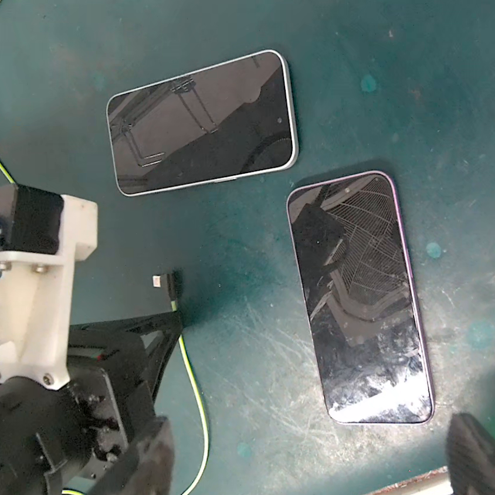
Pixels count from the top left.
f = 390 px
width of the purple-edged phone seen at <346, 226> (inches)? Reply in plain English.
About 2.7in.
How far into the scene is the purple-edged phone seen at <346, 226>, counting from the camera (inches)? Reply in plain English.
Around 9.9in.
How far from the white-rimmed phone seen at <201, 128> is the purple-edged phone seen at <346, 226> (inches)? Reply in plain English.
About 4.7in.
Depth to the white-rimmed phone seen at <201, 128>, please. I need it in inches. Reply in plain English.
Its depth is about 10.9in.
